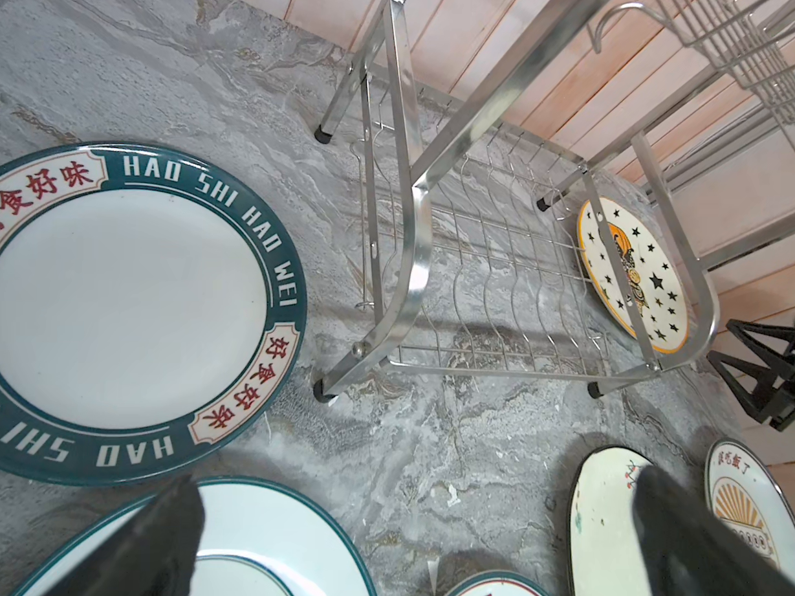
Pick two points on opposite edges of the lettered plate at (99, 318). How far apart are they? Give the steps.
True size ≈ 19.0 cm
Edges: (98, 143), (98, 485)
Apparent size = 485 − 143 = 342 px
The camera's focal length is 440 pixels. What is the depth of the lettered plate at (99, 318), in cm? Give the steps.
Distance from the camera = focal length × true size / apparent size = 440 × 19.0 / 342 = 24.4 cm
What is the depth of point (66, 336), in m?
0.243
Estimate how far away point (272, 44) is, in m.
0.437
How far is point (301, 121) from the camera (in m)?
0.411
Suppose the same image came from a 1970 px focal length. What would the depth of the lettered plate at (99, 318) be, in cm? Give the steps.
Distance from the camera = focal length × true size / apparent size = 1970 × 19.0 / 342 = 109.4 cm
